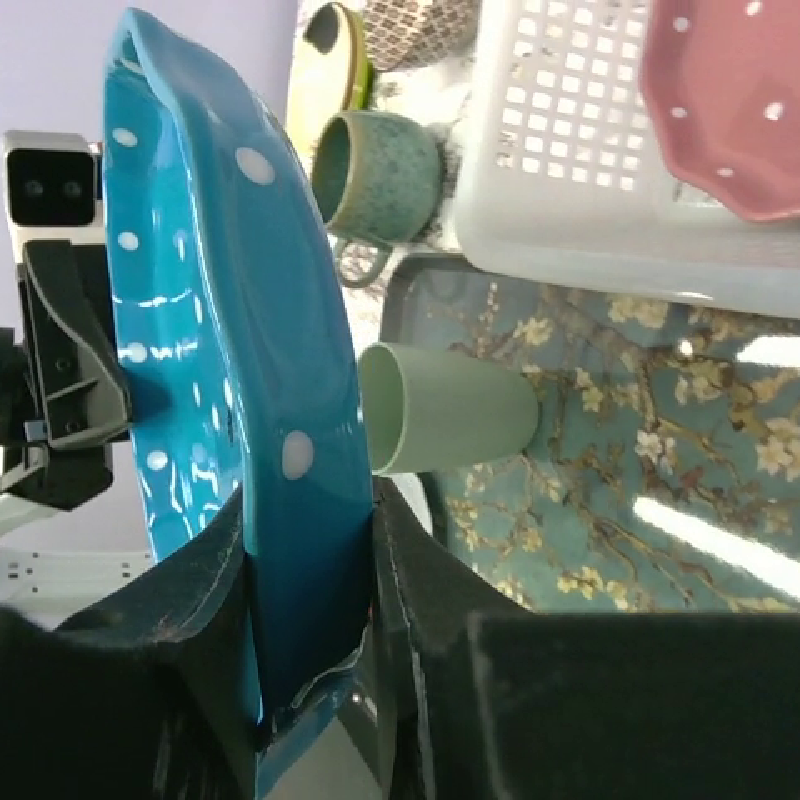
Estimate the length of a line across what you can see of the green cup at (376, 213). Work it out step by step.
True span ≈ 13.3 cm
Opposite edges: (376, 112), (376, 279)
Span in pixels = 279 - 112 = 167 px
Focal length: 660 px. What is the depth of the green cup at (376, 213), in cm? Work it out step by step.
Distance from the camera = focal length · true span / span in pixels = 660 · 13.3 / 167 = 52.6 cm
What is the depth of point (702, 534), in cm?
31.2
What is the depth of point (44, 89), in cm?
79.0
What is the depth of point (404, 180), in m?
0.506
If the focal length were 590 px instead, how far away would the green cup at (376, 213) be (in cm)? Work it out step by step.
Distance from the camera = focal length · true span / span in pixels = 590 · 13.3 / 167 = 47.0 cm
